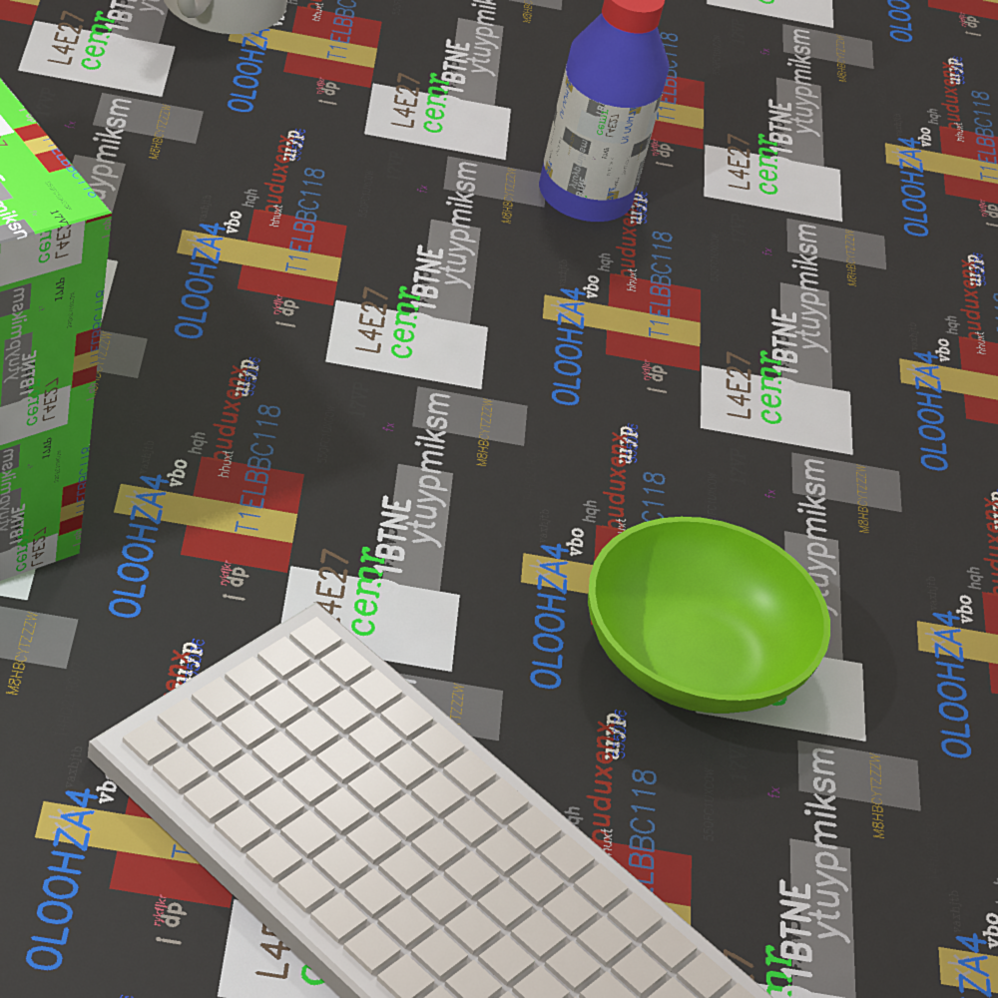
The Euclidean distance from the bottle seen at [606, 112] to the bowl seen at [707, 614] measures 0.30 m.
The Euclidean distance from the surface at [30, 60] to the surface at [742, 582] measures 0.50 m.
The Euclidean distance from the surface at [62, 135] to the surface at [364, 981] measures 0.55 m.
